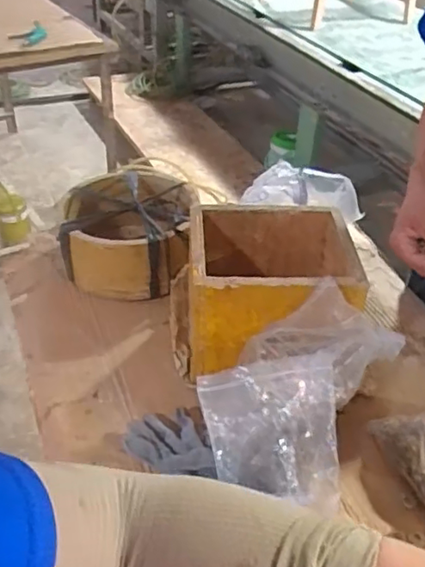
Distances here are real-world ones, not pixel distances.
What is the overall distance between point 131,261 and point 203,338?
21.1 centimetres

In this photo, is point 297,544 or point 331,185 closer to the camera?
point 297,544

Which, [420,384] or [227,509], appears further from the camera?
[420,384]

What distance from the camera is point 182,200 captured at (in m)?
0.986

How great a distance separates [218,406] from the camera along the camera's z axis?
66.7 centimetres

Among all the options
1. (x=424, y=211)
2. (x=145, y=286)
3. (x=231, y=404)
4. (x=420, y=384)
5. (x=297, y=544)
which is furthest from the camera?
(x=145, y=286)

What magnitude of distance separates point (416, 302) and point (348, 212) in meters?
0.201

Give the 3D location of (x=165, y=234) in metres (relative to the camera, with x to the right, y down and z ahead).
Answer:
(-0.069, -0.073, 0.893)

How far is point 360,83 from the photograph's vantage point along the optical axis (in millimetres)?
2196

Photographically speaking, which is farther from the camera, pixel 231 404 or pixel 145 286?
pixel 145 286

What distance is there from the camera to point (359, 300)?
0.706 metres

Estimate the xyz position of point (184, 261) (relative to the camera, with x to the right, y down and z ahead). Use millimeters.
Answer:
(-43, -33, 920)

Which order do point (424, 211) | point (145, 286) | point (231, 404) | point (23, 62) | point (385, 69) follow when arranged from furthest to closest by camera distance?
point (385, 69), point (23, 62), point (145, 286), point (424, 211), point (231, 404)

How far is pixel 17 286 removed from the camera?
3.204 feet

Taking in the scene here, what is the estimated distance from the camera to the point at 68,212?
0.980 m

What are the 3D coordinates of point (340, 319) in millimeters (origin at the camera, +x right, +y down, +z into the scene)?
(153, 43, 712)

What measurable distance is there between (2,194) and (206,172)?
1007 mm

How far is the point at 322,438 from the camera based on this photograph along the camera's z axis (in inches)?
25.73

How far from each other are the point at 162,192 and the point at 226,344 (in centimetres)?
35.4

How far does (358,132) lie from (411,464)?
1.944 meters

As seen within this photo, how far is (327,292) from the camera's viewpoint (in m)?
0.698

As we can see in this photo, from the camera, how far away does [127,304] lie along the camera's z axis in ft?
3.063

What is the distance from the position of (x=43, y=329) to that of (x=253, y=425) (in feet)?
1.404
